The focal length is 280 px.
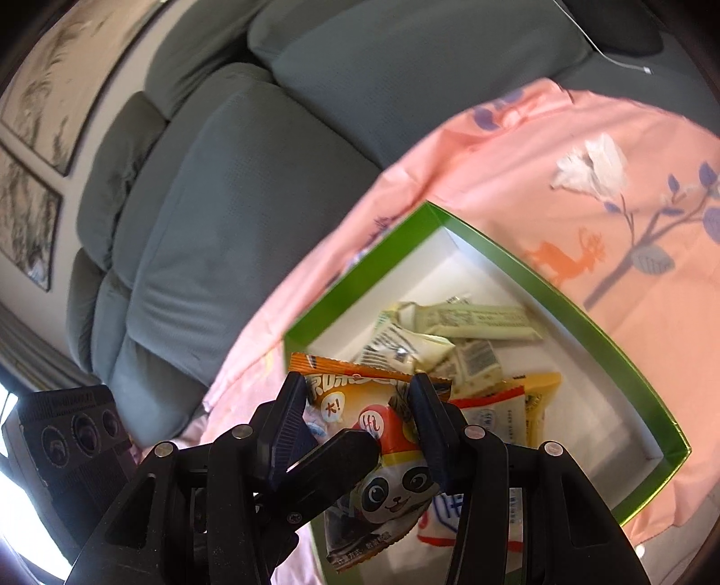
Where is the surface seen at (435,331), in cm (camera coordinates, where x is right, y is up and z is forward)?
(5.1, -1.6, 17.7)

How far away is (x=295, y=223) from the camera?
0.44m

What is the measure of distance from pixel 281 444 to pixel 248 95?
1.655 feet

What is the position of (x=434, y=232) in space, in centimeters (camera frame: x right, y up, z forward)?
(7.4, 7.3, 25.4)

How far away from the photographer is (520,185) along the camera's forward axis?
0.25 m

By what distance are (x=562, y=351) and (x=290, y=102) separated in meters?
0.50

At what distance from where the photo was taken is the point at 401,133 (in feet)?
1.24

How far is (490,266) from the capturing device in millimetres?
210

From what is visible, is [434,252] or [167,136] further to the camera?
[167,136]

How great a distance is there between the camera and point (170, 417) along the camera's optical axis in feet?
2.12

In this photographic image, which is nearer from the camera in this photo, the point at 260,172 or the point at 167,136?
the point at 260,172

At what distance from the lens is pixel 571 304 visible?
0.11 m

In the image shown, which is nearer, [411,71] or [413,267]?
[413,267]

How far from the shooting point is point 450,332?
17.5 cm

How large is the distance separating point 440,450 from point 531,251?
207mm

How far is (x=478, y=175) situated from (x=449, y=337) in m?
0.26

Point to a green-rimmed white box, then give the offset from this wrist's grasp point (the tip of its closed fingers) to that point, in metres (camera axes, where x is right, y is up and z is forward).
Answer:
(531, 279), offset (0.101, 0.053, 0.011)

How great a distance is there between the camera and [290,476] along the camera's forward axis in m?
0.08
